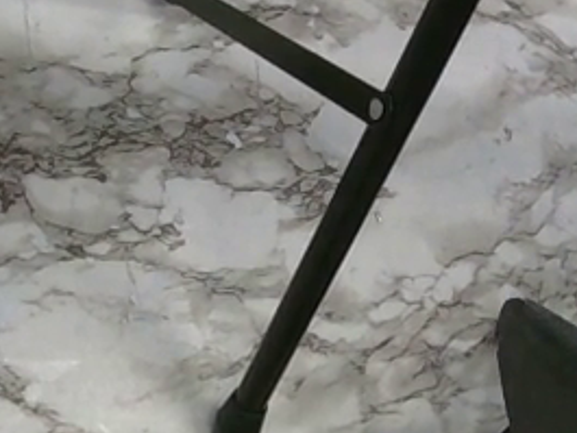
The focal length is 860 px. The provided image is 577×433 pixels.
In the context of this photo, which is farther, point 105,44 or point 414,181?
point 414,181

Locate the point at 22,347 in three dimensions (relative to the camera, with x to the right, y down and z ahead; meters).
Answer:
(-0.098, 0.048, 0.313)

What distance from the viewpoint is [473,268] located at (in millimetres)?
450

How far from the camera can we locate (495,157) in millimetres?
484

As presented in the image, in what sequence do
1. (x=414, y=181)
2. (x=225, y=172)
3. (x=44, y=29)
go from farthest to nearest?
(x=414, y=181), (x=225, y=172), (x=44, y=29)

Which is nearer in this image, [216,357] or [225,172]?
[216,357]

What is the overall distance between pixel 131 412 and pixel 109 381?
15 mm

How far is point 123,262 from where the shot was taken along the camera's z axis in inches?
13.52

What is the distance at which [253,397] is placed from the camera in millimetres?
323

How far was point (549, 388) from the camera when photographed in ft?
0.40

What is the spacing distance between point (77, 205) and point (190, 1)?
0.310ft

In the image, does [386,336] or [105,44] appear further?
[386,336]

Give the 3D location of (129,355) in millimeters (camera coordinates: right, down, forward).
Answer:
(-62, 55, 335)

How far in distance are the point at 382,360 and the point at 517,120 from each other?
0.18m

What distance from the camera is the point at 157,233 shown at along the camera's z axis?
0.36 meters

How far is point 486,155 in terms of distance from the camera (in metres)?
0.48

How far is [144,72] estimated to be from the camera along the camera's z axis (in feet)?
1.23

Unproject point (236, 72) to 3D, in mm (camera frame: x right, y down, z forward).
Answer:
(-25, -68, 401)

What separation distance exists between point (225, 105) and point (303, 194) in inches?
2.18

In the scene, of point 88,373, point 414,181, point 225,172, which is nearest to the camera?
point 88,373

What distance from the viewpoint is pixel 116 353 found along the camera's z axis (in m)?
0.33

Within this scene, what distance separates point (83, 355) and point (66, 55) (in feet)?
0.41

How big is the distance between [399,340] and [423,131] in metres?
0.12
